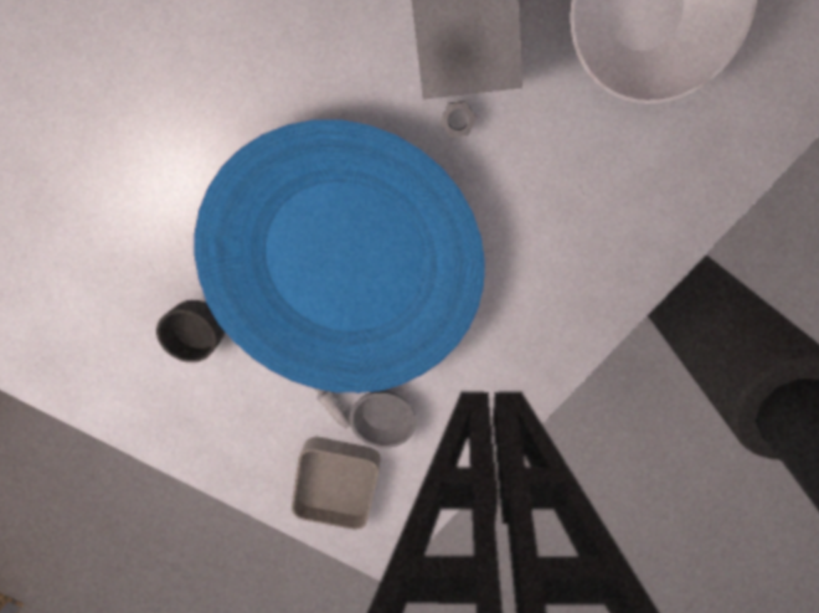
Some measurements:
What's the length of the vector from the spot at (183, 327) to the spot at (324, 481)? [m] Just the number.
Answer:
0.17
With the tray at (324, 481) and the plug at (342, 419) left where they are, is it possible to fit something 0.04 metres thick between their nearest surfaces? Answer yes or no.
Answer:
no
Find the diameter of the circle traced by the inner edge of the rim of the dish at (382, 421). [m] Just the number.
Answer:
0.05
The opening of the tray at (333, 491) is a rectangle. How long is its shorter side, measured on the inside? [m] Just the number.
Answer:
0.06
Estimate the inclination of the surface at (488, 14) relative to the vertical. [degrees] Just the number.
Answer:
90
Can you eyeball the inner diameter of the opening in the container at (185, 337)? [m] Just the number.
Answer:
0.04
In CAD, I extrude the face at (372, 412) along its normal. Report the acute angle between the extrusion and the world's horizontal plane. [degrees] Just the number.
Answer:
88
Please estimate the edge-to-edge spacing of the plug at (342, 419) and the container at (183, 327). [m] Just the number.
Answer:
0.07
